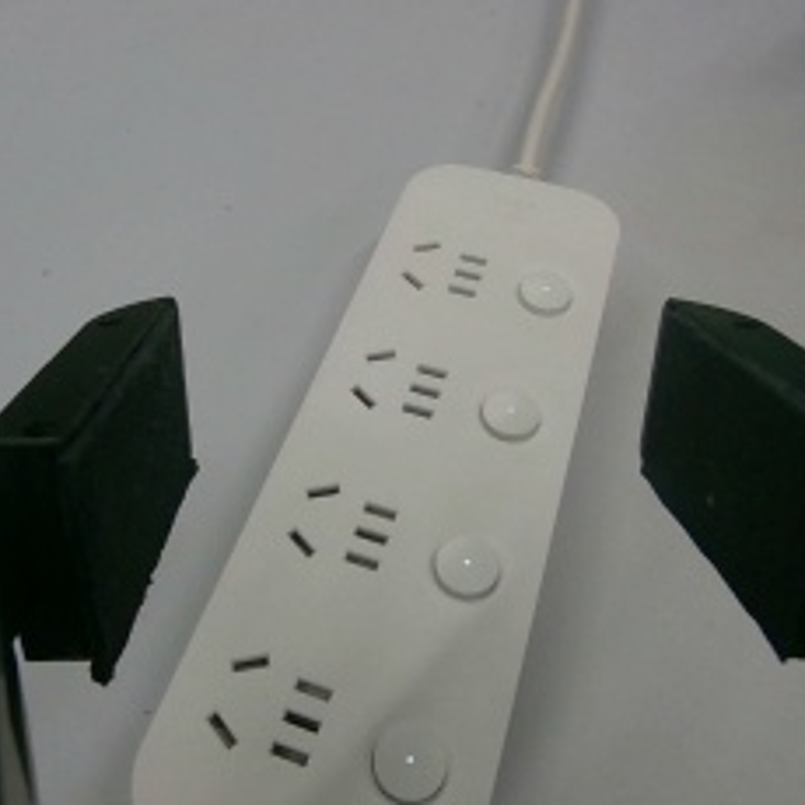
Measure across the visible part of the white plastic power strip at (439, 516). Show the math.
Real span ≈ 6.7 cm
Edges: (270, 476), (546, 542)
Span in pixels = √((546 - 270)² + (542 - 476)²) = 284 px
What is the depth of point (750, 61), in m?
0.330
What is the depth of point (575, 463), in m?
0.219
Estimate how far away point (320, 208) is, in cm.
28.2
